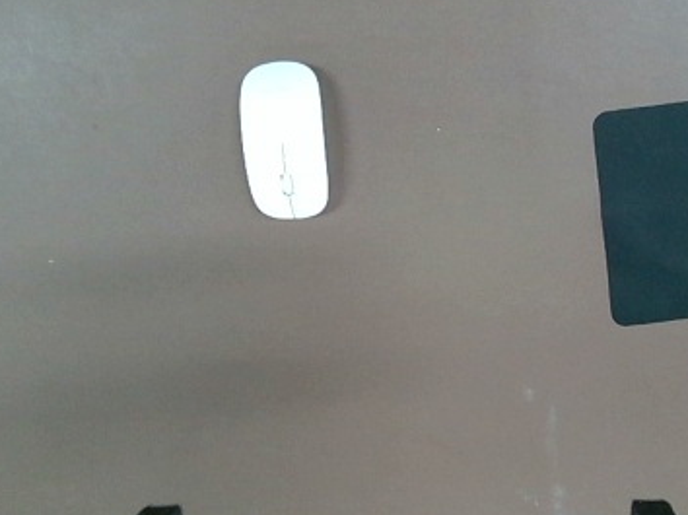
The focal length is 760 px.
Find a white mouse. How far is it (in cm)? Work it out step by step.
Position in the image: (282, 105)
Endpoints: (277, 62), (289, 219)
Size in pixels = sqrt((289 - 277)**2 + (219 - 62)**2) = 157 px
Physical size ~ 11.3 cm
Depth = focal length * physical size / size in pixels = 760 * 11.3 / 157 = 54.7 cm
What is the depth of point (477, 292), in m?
0.572
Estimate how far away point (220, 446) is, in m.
0.597
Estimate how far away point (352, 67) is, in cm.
54.0
